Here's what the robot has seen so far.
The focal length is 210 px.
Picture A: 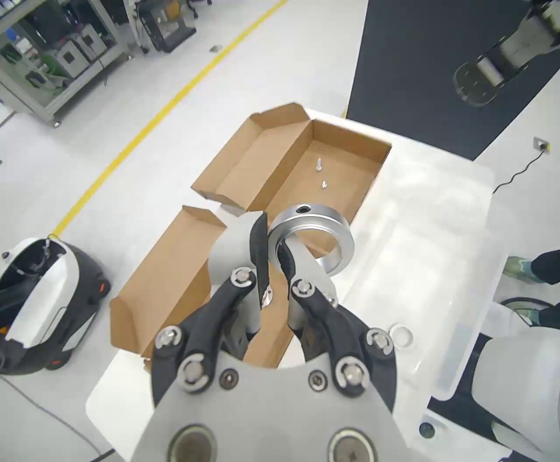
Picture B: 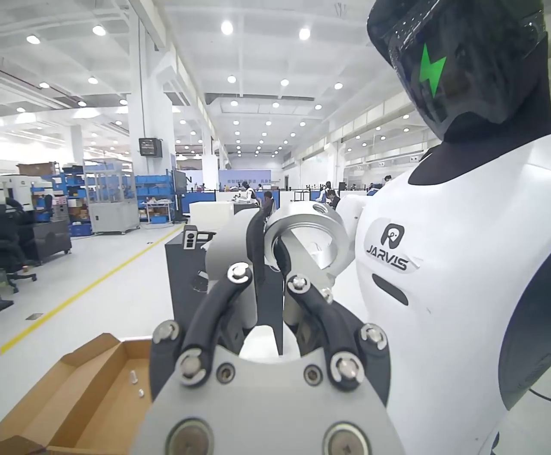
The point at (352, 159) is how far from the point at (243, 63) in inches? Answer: 199.7 inches
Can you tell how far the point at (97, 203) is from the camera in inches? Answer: 205.7 inches
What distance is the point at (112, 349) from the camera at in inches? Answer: 23.2 inches
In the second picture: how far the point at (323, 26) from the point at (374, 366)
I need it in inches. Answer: 250.9 inches
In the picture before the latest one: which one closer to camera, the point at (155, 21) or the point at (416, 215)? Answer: the point at (416, 215)
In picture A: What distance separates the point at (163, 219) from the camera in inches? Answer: 56.8 inches
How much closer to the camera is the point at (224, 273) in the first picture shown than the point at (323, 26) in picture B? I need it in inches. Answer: 166.5 inches
